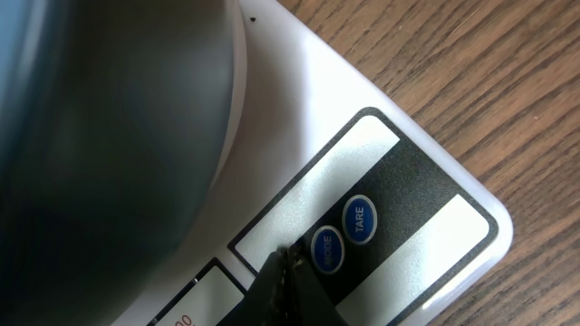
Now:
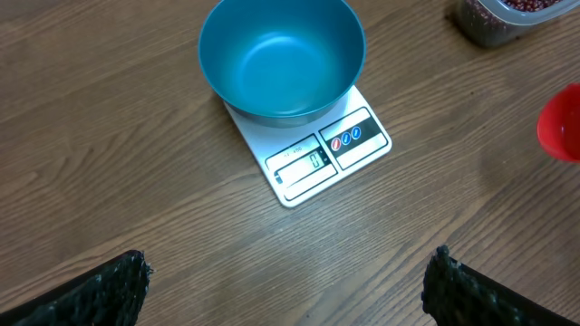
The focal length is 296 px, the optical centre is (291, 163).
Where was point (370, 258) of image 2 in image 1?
out of view
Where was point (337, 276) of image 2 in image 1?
out of view
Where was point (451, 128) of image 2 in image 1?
out of view
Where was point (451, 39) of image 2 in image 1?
out of view
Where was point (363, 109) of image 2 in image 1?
[367, 118]
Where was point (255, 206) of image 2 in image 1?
out of view
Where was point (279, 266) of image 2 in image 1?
out of view
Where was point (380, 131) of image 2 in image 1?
[453, 190]
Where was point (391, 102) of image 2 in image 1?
[470, 42]
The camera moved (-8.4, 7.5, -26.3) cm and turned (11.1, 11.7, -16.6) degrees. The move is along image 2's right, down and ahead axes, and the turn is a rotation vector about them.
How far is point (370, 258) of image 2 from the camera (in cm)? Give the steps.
In image 1: out of view, so can't triangulate
Estimated depth ≈ 32.7 cm
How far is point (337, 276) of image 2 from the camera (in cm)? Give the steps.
In image 1: out of view, so can't triangulate
Estimated depth ≈ 32.1 cm
